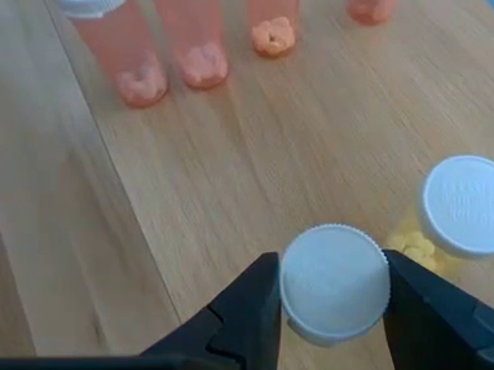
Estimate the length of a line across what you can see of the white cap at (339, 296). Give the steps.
Physical size ≈ 2.6 cm
Edges: (316, 226), (353, 337)
Size in pixels = √((353 − 316)² + (337 − 226)²) = 117 px
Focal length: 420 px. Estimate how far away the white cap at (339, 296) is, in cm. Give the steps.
Distance from the camera = focal length × physical size ÷ size in pixels = 420 × 2.6 ÷ 117 = 9.3 cm
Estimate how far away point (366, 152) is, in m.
0.18
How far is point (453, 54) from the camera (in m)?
0.20
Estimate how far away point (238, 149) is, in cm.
17.6
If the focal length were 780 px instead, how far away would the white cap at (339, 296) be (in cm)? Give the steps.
Distance from the camera = focal length × physical size ÷ size in pixels = 780 × 2.6 ÷ 117 = 17.3 cm
